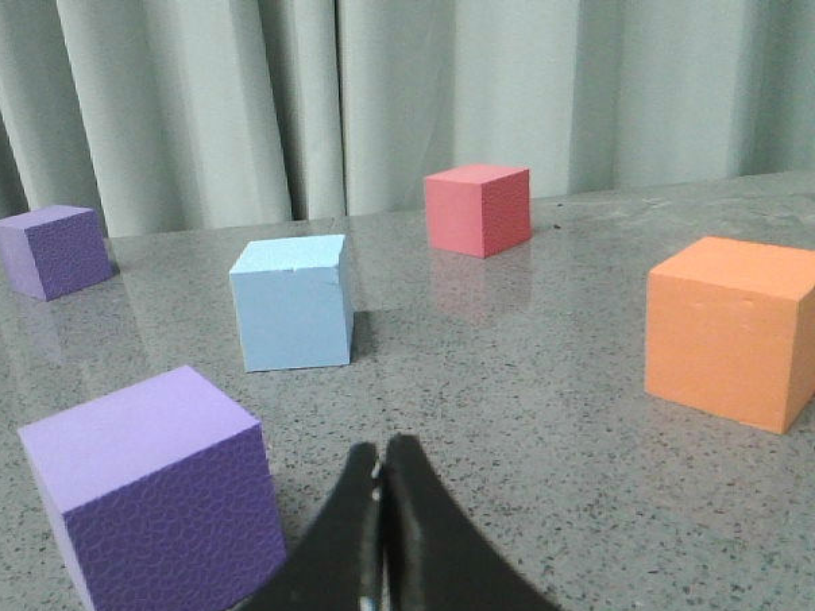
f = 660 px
* **forward gap from the jaw tips along the tool axis to the orange cube (inches):** 6.3
* **sideways alignment to the orange cube (inches; use signs: + is right):** +5.6
